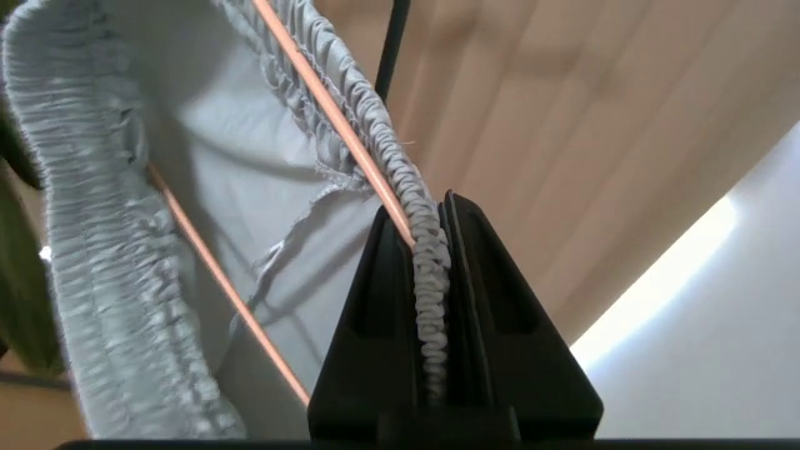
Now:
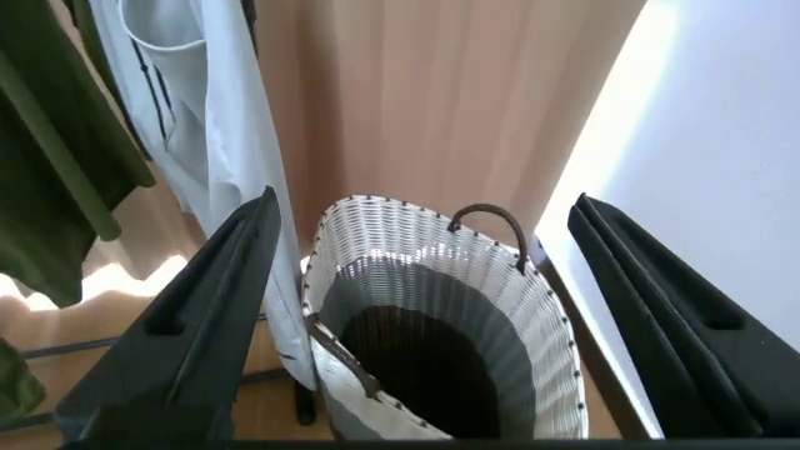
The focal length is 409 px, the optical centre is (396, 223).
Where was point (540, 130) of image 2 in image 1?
[590, 259]
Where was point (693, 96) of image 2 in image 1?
[749, 285]
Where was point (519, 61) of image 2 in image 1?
[588, 194]
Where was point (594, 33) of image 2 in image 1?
[667, 191]
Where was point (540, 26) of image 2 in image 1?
[617, 171]
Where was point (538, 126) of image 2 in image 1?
[589, 255]
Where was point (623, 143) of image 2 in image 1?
[668, 301]
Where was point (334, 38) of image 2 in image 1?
[427, 129]
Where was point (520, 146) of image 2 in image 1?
[567, 267]
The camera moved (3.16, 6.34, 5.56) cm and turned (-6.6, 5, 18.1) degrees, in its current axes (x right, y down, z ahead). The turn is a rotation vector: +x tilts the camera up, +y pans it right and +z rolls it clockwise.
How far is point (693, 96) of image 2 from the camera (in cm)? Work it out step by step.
Same point in image 1: (749, 285)
Lens distortion: small
Without the rotation = (749, 285) rotated by (6.6, -5, -18.1) degrees = (687, 136)
Disparity in y = 136 - 96 = 40 px
Pixels from centre = 136 - 223 = -87 px
Depth = (focal length * move down - pixels from centre * move ahead) / disparity = (409 * 6.34 - (-87) * 5.56) / 40 = (2593.06 - (-483.72)) / 40 = 3076.78 / 40 = 76.9 cm
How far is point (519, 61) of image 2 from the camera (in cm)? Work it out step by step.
Same point in image 1: (588, 194)
Lens distortion: small
Without the rotation = (588, 194) rotated by (6.6, -5, -18.1) degrees = (525, 96)
Disparity in y = 96 - 61 = 35 px
Pixels from centre = 96 - 223 = -127 px
Depth = (focal length * move down - pixels from centre * move ahead) / disparity = (409 * 6.34 - (-127) * 5.56) / 35 = (2593.06 - (-706.12)) / 35 = 3299.18 / 35 = 94.3 cm
